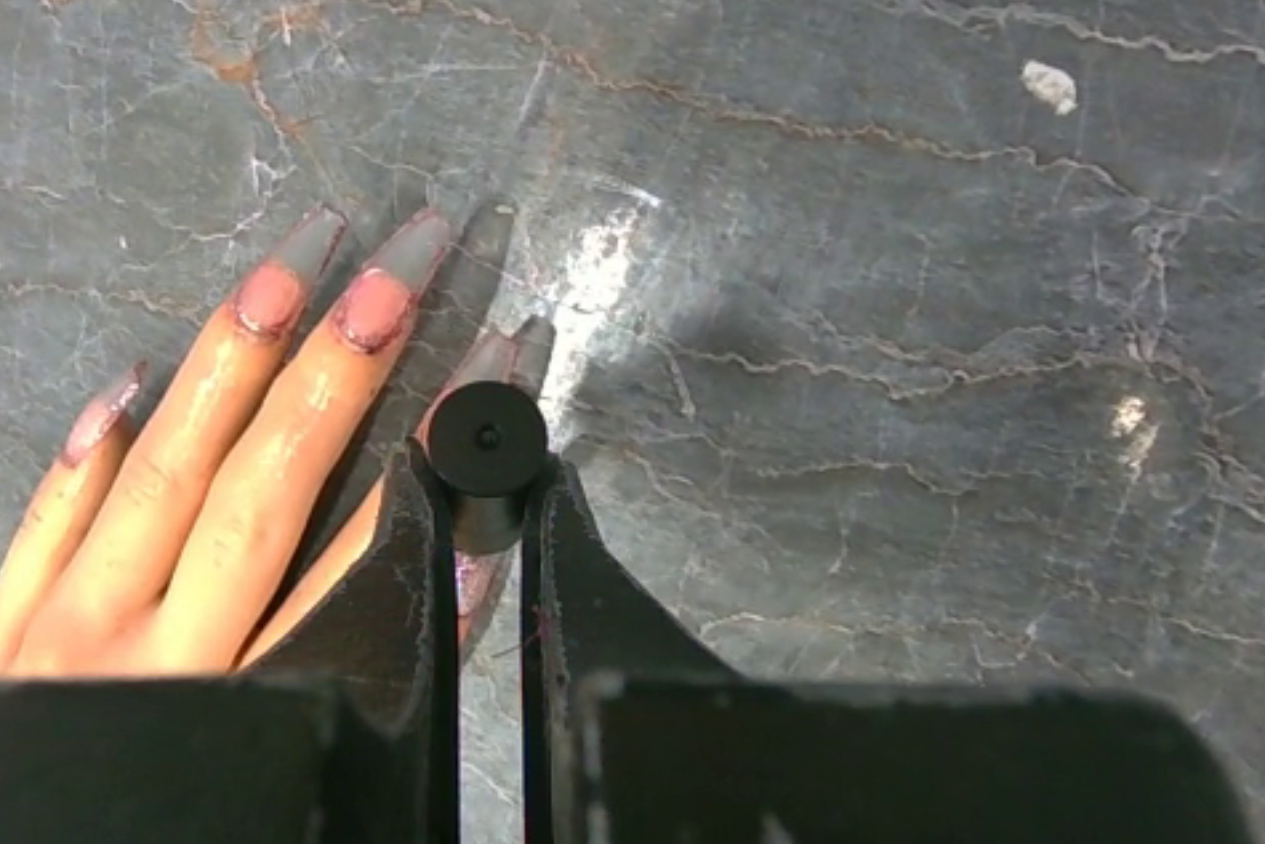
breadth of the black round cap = 1.4 centimetres
